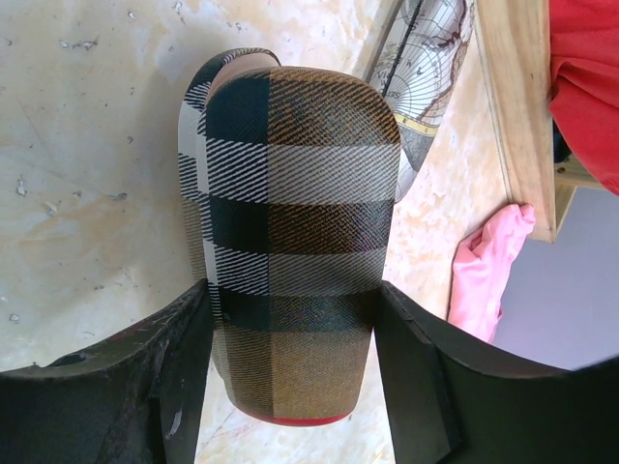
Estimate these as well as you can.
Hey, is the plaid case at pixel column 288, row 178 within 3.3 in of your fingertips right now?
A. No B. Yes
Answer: B.
